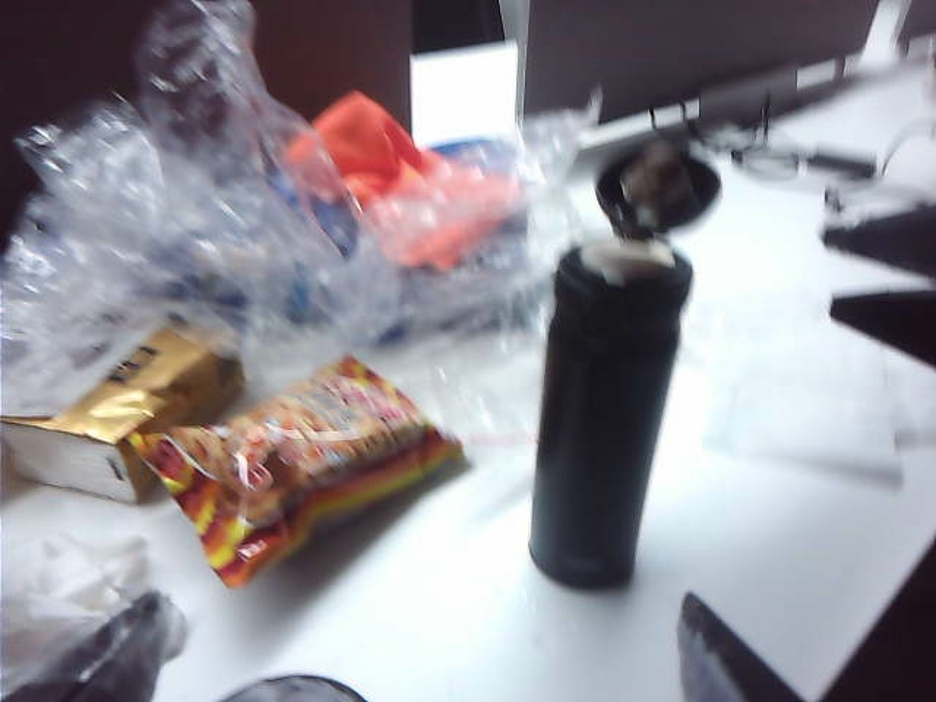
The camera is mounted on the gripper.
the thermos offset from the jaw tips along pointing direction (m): 0.192
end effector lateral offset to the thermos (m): right: 0.066
